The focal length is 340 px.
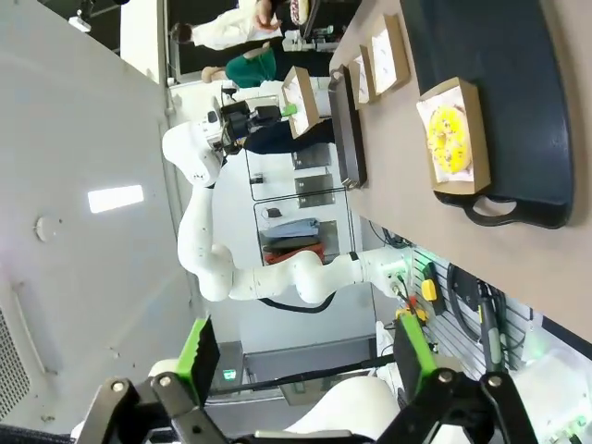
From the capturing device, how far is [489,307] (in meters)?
0.574

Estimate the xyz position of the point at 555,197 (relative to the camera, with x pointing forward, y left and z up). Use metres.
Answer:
(0.258, -0.247, 0.031)

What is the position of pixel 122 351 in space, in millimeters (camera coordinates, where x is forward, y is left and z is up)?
(2290, 1413, -970)

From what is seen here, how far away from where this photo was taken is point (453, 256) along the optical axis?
0.506m

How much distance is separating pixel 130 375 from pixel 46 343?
39.82 inches

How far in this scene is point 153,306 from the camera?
3041mm

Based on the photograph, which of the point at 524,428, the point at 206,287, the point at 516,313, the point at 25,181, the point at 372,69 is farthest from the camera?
the point at 25,181

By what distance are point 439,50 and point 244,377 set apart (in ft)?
15.427

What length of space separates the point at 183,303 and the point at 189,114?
2521 millimetres

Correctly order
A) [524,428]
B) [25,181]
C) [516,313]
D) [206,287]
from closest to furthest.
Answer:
[524,428] < [516,313] < [206,287] < [25,181]

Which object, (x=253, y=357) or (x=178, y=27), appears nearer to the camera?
(x=178, y=27)

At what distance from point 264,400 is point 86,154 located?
3.168 m

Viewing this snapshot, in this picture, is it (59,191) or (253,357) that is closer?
(59,191)

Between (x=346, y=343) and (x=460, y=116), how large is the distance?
14.939 ft

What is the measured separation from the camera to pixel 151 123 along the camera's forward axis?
3.634 metres

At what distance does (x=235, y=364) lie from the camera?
4.421m

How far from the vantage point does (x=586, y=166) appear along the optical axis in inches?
8.38

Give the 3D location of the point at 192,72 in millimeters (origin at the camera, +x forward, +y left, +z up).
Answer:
(4228, 1520, 2221)

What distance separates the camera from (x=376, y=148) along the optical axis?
83.9 cm

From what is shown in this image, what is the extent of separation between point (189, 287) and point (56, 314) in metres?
2.604

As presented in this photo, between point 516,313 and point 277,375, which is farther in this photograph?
point 277,375

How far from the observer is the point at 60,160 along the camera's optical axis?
6.139 ft

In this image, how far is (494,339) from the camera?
555 mm
